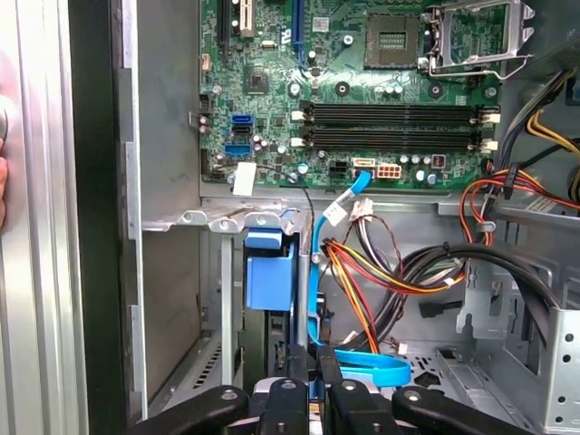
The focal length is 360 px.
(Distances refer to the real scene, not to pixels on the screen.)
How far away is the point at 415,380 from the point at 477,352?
0.229 ft

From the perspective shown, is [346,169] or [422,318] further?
[422,318]

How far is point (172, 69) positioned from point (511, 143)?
266mm

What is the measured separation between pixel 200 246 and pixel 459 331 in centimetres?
22.8

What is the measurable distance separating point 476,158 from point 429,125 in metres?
0.05

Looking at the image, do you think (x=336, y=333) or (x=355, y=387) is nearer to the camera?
(x=355, y=387)

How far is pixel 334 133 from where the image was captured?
29.4 centimetres

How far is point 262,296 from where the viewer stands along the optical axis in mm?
175

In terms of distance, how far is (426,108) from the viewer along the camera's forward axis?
286mm

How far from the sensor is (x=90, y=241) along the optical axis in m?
0.16

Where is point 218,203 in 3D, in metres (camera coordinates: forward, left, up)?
(0.325, 0.065, 0.017)

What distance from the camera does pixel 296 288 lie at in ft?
0.60

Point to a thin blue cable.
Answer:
(363,368)

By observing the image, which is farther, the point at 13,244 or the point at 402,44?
the point at 13,244

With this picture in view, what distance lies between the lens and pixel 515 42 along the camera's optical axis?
0.26 m

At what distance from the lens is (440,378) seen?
11.29 inches

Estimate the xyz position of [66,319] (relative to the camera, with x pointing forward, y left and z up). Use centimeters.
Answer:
(36.0, 22.7, -9.9)

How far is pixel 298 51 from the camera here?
0.28 meters
